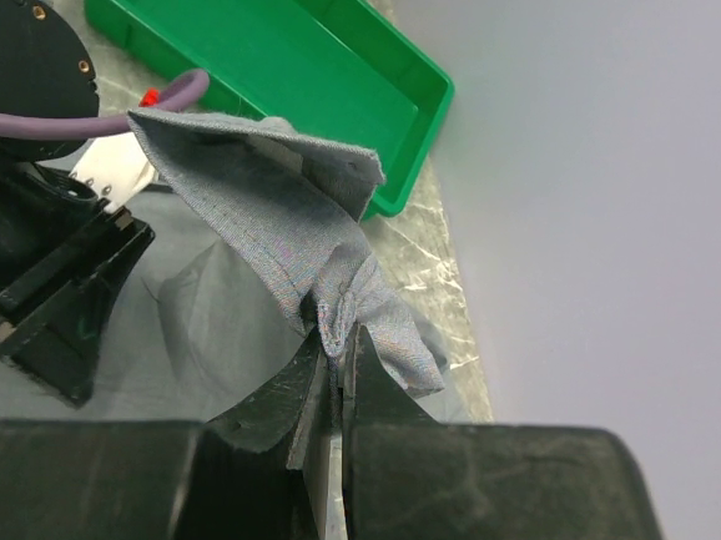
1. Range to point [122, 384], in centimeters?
37.2 centimeters
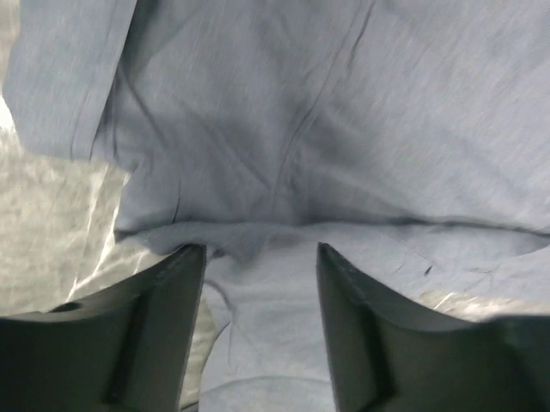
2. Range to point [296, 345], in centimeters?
28.4 centimeters
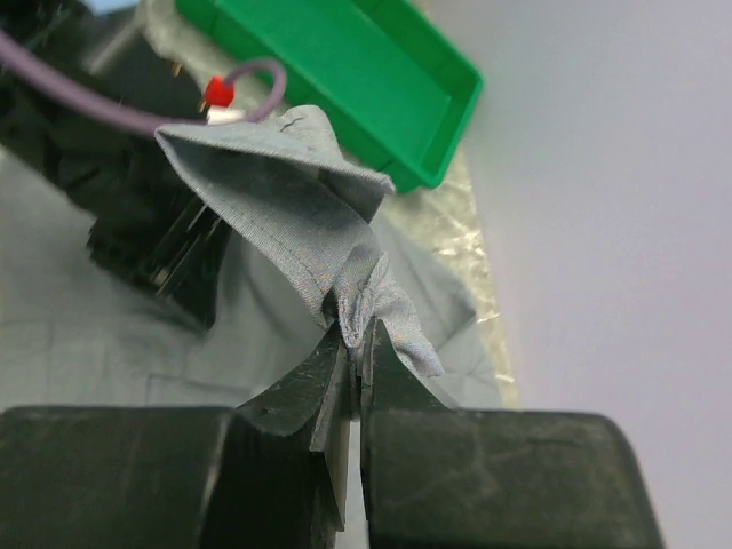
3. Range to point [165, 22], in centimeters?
48.0 centimeters
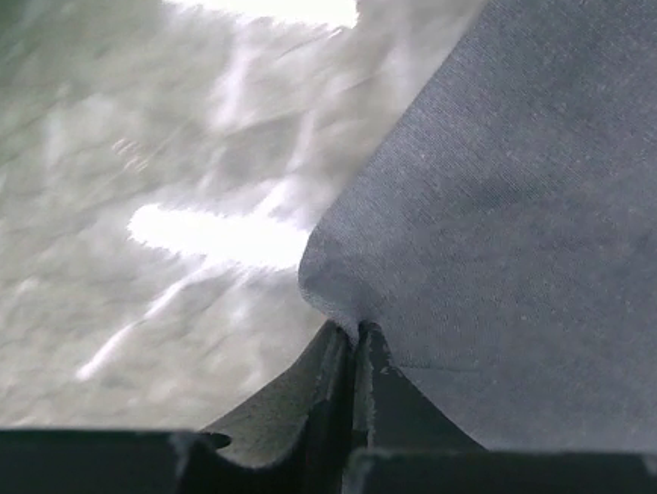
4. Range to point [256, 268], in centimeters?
15.0 centimeters
